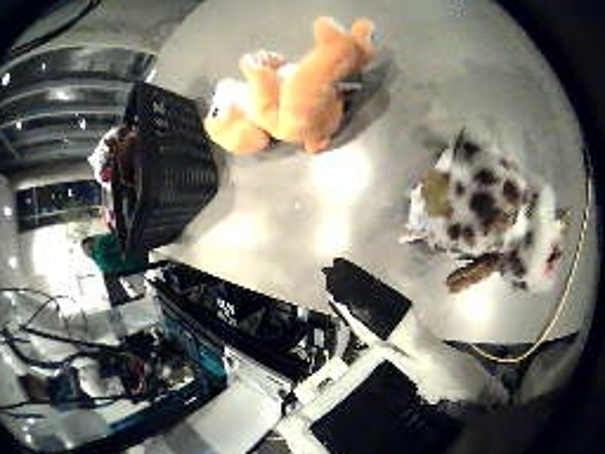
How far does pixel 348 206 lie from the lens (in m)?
0.195

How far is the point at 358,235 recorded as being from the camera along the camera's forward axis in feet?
0.633

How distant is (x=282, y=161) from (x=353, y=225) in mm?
122

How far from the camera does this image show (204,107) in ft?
0.965

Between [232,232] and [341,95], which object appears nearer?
[341,95]

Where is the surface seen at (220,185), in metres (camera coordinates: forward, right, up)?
(0.291, -0.142, 0.076)

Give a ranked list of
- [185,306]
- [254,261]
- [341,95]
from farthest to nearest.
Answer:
[185,306] > [254,261] > [341,95]

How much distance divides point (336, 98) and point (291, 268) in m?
0.206

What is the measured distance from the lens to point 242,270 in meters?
0.288

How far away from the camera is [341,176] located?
195 millimetres

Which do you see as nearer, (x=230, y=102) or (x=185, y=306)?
(x=230, y=102)

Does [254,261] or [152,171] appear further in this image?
[254,261]

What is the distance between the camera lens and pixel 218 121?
0.170 meters

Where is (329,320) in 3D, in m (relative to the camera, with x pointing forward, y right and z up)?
(0.584, 0.104, -0.328)

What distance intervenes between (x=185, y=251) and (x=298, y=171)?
361 mm

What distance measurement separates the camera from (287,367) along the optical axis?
213mm

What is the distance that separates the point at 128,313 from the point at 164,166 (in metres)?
0.488

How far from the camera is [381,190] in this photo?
0.580ft

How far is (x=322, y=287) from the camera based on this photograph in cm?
21.9

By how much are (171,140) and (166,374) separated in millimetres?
713

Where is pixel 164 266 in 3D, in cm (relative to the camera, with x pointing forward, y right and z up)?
(123.4, -119.3, -33.0)

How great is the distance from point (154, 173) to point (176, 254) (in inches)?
12.93

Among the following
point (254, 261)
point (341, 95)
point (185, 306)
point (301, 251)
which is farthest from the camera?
point (185, 306)
